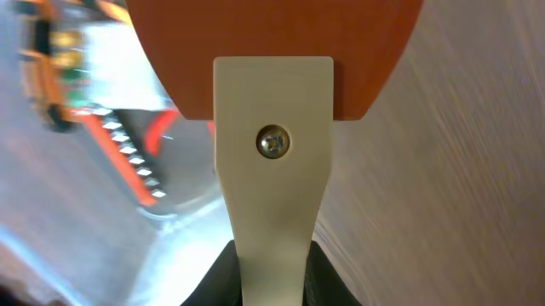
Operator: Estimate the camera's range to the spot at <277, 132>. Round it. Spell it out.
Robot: seven centimetres
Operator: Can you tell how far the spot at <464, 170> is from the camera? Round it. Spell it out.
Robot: thirty centimetres
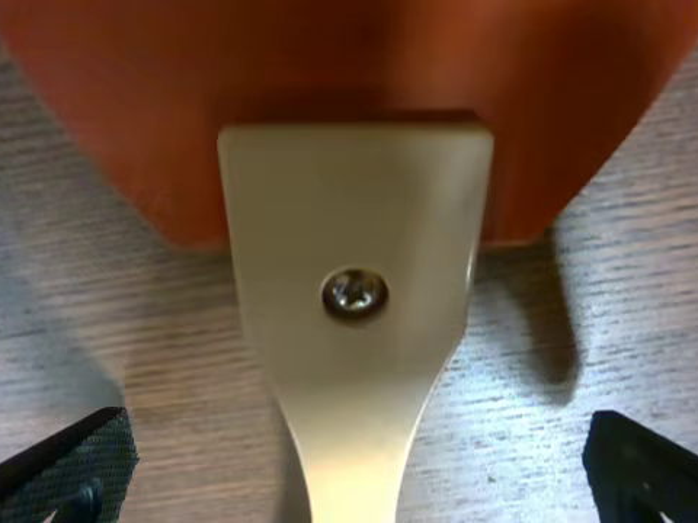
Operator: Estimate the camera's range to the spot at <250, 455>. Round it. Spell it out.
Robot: eleven centimetres
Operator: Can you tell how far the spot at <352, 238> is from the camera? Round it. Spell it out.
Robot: six centimetres
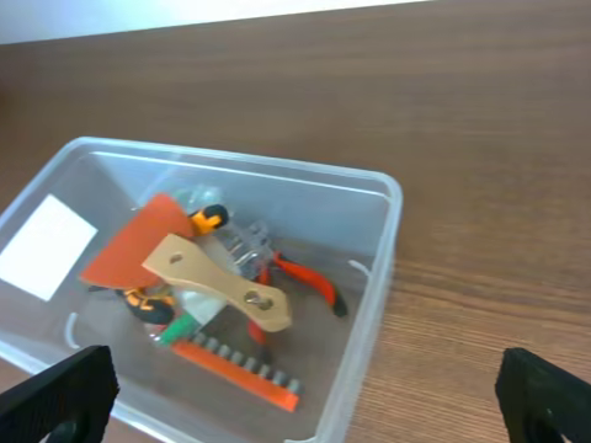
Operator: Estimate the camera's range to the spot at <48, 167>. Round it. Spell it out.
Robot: thirty-seven centimetres
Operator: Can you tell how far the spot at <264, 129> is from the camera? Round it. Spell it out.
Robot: forty-seven centimetres
